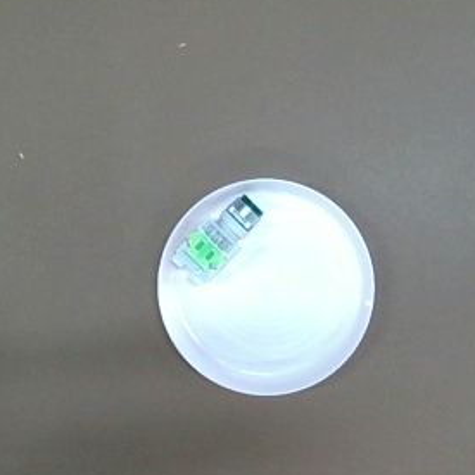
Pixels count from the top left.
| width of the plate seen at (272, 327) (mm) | 184 |
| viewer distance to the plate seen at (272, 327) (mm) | 586 |
